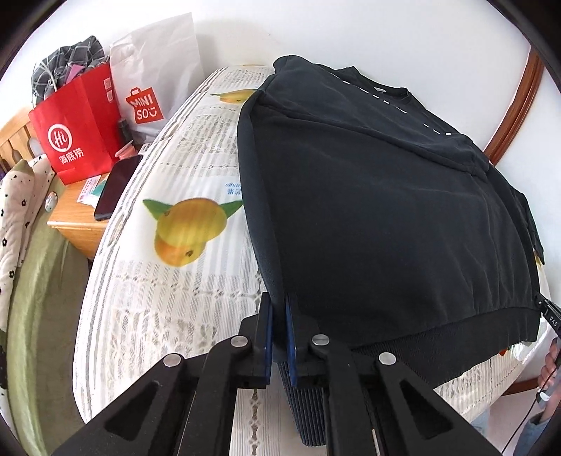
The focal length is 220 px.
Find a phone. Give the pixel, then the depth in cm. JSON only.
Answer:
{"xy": [117, 185], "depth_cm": 30.5}

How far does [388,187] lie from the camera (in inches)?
7.79

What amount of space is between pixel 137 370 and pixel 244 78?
0.480m

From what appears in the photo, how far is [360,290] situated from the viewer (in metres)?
0.141

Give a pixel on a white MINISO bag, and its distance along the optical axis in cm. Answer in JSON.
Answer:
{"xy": [154, 77], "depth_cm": 30.5}

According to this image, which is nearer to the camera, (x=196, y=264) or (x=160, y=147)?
(x=196, y=264)

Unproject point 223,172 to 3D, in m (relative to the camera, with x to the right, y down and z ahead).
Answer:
(-0.051, -0.064, 0.192)

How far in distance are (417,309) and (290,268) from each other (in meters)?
0.107

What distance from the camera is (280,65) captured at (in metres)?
0.329

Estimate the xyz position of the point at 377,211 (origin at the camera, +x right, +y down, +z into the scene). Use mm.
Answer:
(90, -27, 179)

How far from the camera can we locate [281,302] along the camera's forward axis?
114mm

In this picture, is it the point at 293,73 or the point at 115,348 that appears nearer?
the point at 115,348

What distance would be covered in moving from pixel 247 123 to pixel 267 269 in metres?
0.166

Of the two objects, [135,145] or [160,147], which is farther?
[135,145]

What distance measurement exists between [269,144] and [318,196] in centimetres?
8.1

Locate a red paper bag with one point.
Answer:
[77,129]

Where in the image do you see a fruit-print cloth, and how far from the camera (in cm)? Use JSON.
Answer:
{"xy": [168, 274], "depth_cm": 13.6}

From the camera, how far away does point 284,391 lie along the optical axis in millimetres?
103

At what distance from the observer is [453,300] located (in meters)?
0.141

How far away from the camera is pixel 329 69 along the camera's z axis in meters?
0.371

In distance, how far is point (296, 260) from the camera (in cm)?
14.6

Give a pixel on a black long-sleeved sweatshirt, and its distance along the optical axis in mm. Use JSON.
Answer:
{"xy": [385, 210], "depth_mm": 181}
